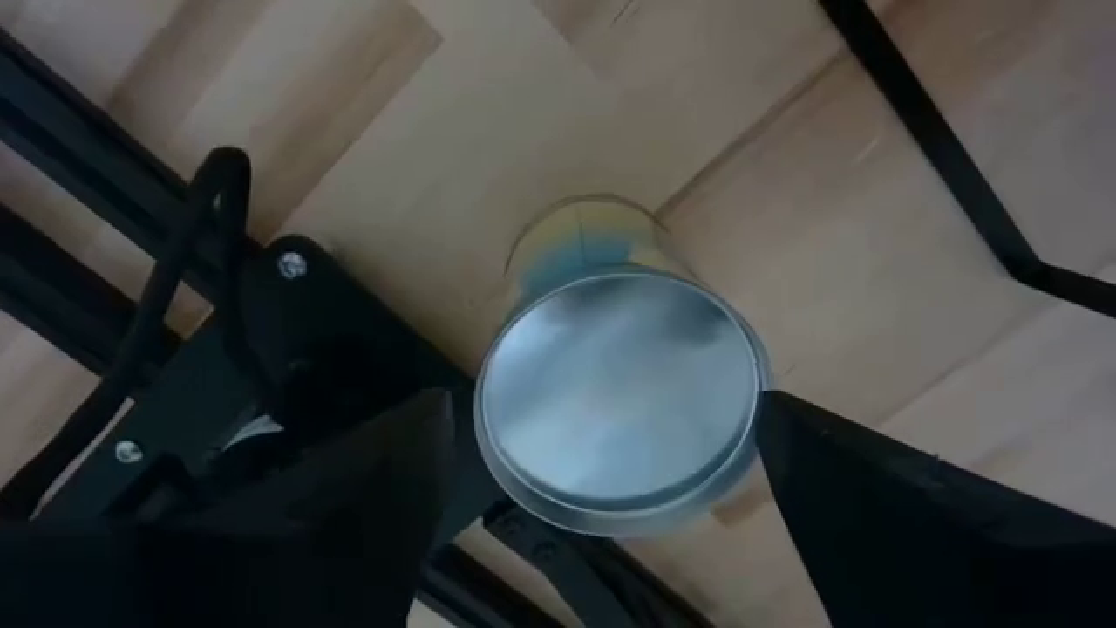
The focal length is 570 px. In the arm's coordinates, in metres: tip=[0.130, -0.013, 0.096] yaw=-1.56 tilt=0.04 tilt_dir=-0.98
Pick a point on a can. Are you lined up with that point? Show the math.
Can: at (621, 382)
Spot straight below the gripper: (602, 369)
Error right in the image ≈ 0.005 m
Error up in the image ≈ -0.004 m
Image right, in the arm's axes = (cos(yaw), sin(yaw)) = (cos(-1.56), sin(-1.56)) = (0.011, -1.000)
Image up, in the arm's axes = (-sin(yaw), cos(yaw)) = (1.000, 0.011)
Move = error right × image right + error up × image up = 0.005 × (0.011, -1.000) + (-0.004) × (1.000, 0.011) = (-0.004, -0.005) m
Goal = tip + move = (0.130, -0.013) + (-0.004, -0.005) = (0.126, -0.018) m
Distance to move = √((-0.004)² + (-0.005)²) = 0.006 m
Lined up (within 0.02 m)? 0.006 < 0.02, so yes
